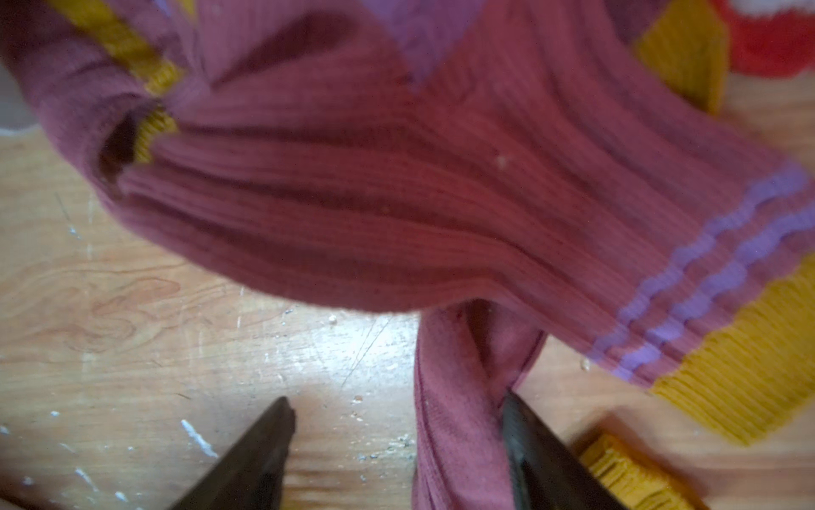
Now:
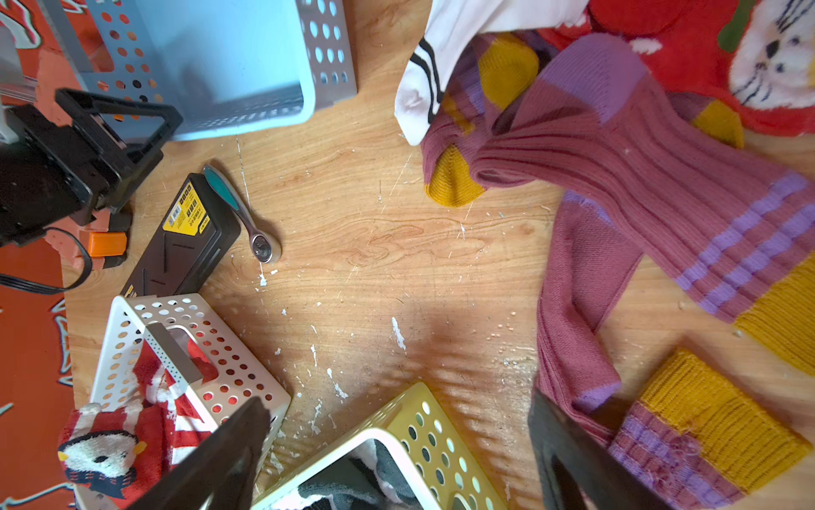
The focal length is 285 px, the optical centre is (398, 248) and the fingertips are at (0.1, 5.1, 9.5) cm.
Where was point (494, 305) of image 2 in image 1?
[329, 390]
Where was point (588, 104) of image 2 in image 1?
[365, 3]
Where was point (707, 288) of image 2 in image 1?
[623, 353]
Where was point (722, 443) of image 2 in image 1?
out of view
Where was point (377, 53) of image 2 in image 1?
out of view
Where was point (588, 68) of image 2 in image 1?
out of view
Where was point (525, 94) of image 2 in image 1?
out of view
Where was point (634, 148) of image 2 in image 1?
[522, 144]
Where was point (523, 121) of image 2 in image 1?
[219, 63]
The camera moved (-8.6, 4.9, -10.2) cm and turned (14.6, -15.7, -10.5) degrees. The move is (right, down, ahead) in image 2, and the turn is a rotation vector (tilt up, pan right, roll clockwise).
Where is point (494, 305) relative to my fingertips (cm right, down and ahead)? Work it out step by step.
Same point in image 1: (329, 390)
Lens distortion: small
With the camera's turn undone = (329, 390) rotated by (-14.6, 15.7, 10.5) degrees = (369, 476)
Parallax in y = 476 - 305 = 171 px
Pixels from centre = 476 - 248 = 228 px
Depth = (focal length × move down - pixels from centre × move ahead) / parallax = (285 × 4.9 - 228 × (-10.2)) / 171 = (1396.5 - (-2325.6)) / 171 = 3722.1 / 171 = 21.8 cm
Right of the camera ≈ 7.3 cm
Down from the camera ≈ 4.1 cm
Offset = (right, down, depth) - fingertips = (7.3, 4.1, 21.8) - (0.1, 5.1, 9.5) = (7.2, -1.0, 12.3) cm
Would closing now pinch that exact spot? no
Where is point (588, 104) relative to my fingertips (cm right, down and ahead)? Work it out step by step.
Same point in image 1: (365, 3)
Lens distortion: small
With the camera's turn undone = (365, 3) rotated by (-14.6, 15.7, 10.5) degrees = (476, 109)
Parallax in x = 476 - 588 = -112 px
Pixels from centre = 476 - 398 = 78 px
Depth = (focal length × move right - pixels from centre × move ahead) / parallax = (285 × (-8.6) - 78 × (-10.2)) / (-112) = (-2451 - (-795.6)) / (-112) = -1655.4 / (-112) = 14.8 cm
Right of the camera ≈ 9.9 cm
Down from the camera ≈ -6.9 cm
Offset = (right, down, depth) - fingertips = (9.9, -6.9, 14.8) - (0.1, 5.1, 9.5) = (9.8, -12.0, 5.3) cm
Would closing now pinch that exact spot? no
